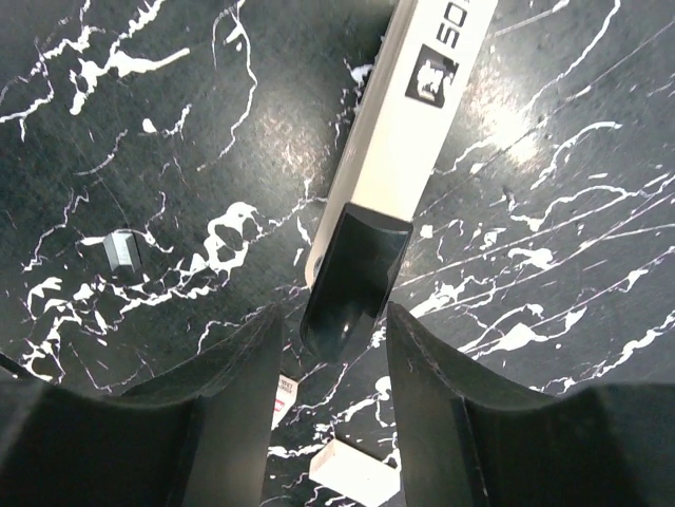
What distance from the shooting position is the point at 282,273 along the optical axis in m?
0.216

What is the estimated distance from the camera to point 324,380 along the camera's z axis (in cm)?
24.9

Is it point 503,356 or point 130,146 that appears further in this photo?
point 503,356

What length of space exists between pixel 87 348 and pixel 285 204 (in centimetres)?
16.6

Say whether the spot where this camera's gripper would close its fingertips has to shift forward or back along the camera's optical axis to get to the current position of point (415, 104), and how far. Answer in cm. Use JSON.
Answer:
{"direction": "back", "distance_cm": 1.9}

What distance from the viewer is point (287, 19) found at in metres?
0.161

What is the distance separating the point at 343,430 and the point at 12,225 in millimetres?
225

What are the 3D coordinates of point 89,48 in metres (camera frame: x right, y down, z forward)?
(-0.105, -0.088, 0.172)

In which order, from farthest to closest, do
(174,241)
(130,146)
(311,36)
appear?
(174,241)
(130,146)
(311,36)

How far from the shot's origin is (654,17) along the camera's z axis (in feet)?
0.488

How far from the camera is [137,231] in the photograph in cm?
21.3

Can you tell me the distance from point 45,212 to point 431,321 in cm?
21.0

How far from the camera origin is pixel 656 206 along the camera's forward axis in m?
0.181

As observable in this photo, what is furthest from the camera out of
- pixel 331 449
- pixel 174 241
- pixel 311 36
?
pixel 331 449

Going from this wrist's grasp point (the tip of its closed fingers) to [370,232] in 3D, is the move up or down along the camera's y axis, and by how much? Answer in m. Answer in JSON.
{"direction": "up", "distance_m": 0.028}

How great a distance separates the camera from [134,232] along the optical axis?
0.213m

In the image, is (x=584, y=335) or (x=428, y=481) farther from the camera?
(x=584, y=335)

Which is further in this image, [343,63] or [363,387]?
[363,387]

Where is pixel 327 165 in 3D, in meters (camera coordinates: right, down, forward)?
(-0.005, -0.042, 0.187)

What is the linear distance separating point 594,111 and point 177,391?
0.181 m

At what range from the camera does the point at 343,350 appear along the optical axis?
15.7 cm

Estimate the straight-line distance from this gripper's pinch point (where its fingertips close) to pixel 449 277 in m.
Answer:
0.082

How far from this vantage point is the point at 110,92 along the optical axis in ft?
0.592

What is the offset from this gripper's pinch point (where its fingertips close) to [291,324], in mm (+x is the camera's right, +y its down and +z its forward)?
(-24, 18, 82)

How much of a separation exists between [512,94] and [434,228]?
6.5 centimetres

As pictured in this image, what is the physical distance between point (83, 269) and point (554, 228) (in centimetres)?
24.5

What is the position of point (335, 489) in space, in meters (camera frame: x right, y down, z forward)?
(-0.001, 0.156, 0.277)
